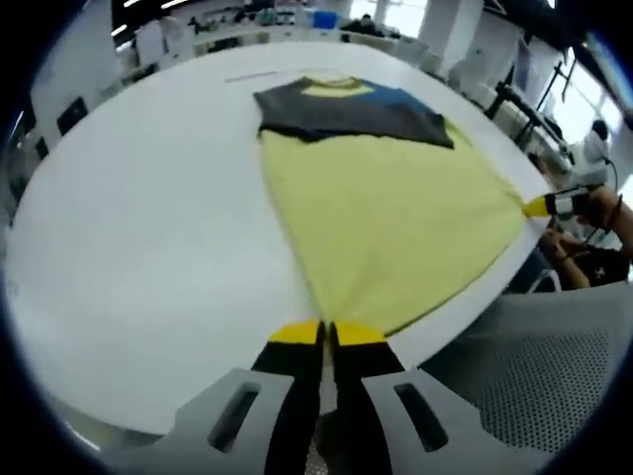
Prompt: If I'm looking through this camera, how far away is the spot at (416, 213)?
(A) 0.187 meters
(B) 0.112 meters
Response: A

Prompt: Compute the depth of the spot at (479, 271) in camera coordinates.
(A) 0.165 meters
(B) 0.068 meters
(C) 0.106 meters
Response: A

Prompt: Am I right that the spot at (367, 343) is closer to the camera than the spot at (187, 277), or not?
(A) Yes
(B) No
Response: A

